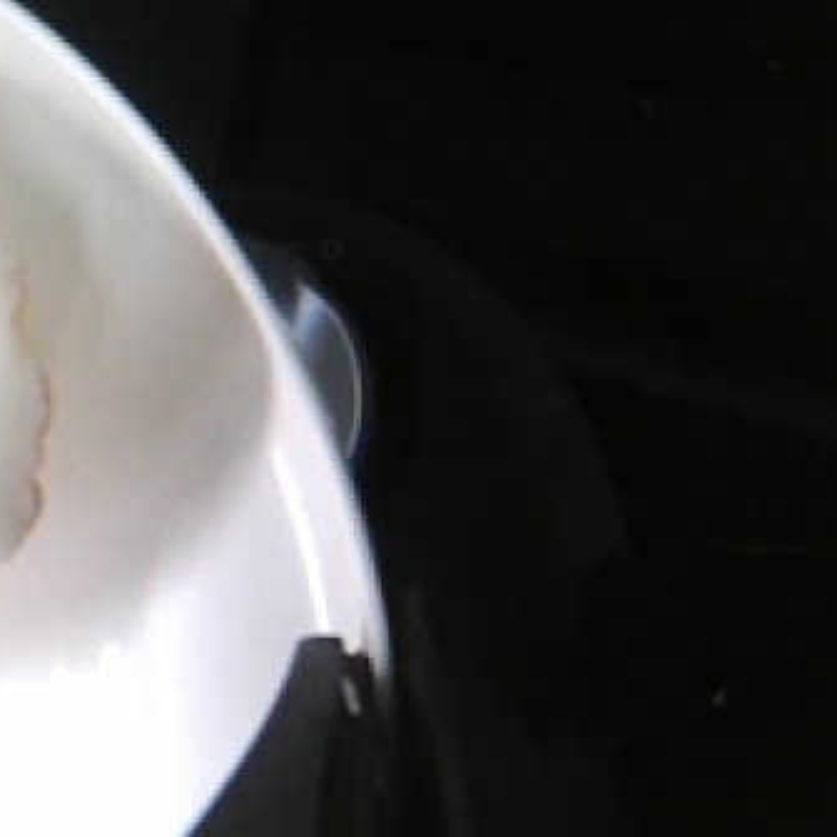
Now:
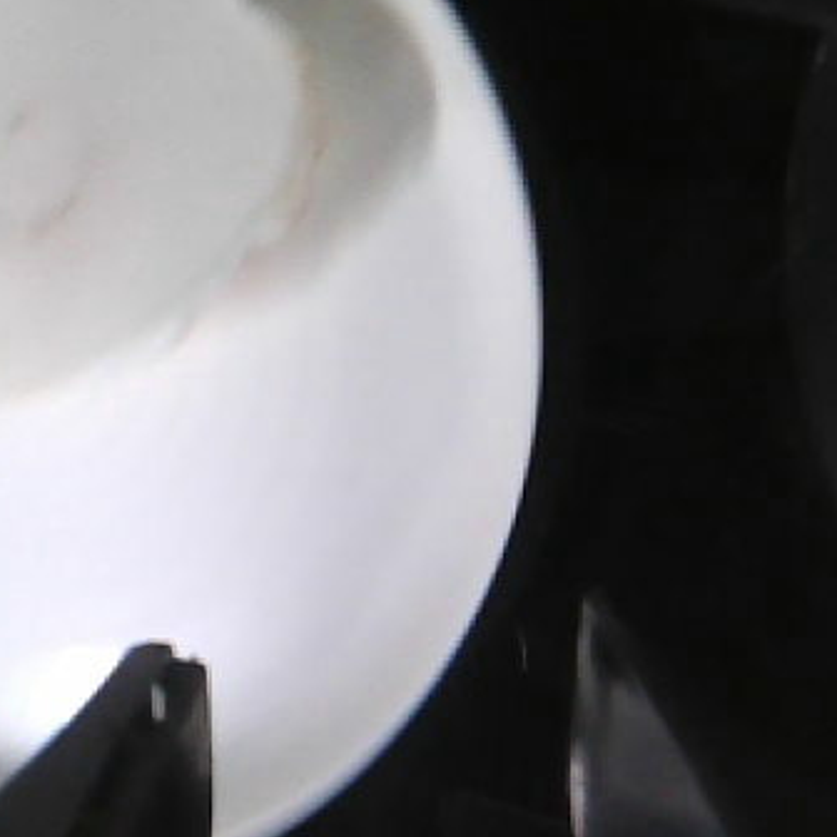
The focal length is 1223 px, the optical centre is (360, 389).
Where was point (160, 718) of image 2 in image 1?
on the gripper
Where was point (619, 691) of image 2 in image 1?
on the gripper
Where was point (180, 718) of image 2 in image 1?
on the gripper
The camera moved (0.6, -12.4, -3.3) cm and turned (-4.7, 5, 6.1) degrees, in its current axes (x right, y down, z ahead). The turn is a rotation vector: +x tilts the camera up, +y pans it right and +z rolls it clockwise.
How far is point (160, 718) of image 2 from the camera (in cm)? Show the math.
In image 1: it moves with the camera, so can't triangulate
Estimated depth ≈ 9.6 cm
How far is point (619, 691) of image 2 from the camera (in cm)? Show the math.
In image 1: it moves with the camera, so can't triangulate
Estimated depth ≈ 10.0 cm
